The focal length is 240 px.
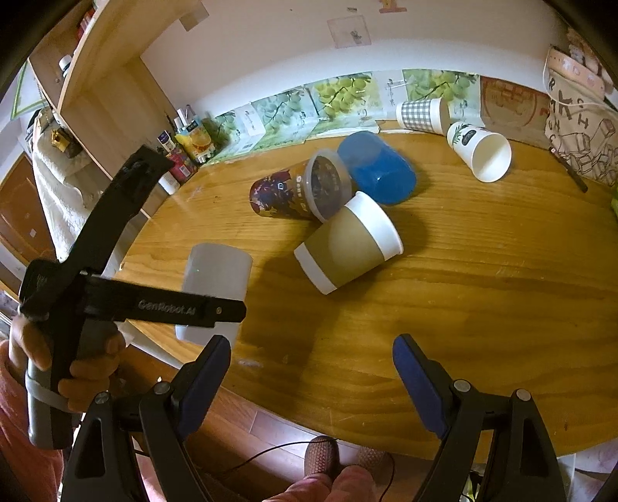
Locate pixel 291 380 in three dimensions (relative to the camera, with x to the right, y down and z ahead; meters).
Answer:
(-0.019, 0.099, 0.203)

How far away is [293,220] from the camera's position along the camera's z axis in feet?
1.03

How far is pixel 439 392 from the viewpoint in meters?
0.07

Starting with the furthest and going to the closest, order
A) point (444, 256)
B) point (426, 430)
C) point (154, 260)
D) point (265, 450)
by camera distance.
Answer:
point (265, 450)
point (154, 260)
point (444, 256)
point (426, 430)

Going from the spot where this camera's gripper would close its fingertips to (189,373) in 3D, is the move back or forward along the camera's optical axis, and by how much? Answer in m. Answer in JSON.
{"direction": "back", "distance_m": 0.048}

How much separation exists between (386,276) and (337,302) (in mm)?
55

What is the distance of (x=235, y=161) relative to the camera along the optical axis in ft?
1.66

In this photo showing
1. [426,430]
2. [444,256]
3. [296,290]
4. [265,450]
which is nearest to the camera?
[426,430]

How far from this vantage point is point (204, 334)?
171 mm

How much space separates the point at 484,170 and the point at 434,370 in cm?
29.0

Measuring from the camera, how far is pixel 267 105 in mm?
472

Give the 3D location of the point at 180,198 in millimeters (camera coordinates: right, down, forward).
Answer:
(-338, -191, 522)

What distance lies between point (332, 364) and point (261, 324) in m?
0.09

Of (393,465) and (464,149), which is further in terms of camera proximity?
(393,465)

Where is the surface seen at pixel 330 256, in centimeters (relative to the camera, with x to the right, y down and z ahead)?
(1.5, -1.4, 19.6)

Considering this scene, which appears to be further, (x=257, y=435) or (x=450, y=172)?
(x=257, y=435)

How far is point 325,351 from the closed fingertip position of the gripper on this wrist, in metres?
0.09

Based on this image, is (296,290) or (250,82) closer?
(296,290)

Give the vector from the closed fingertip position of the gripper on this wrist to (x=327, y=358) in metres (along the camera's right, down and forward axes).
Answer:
(0.012, 0.040, 0.074)

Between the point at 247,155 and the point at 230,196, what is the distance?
0.16 m

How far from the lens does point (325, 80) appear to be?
380 millimetres

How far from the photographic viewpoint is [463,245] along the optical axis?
0.21 m

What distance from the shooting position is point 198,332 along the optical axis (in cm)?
16.8

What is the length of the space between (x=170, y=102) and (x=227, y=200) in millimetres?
476

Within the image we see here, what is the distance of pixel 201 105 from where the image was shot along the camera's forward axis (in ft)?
1.62

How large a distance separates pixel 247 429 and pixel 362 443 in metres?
0.96

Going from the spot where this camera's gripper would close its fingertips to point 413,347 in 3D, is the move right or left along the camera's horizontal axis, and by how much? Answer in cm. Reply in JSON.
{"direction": "right", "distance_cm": 4.6}
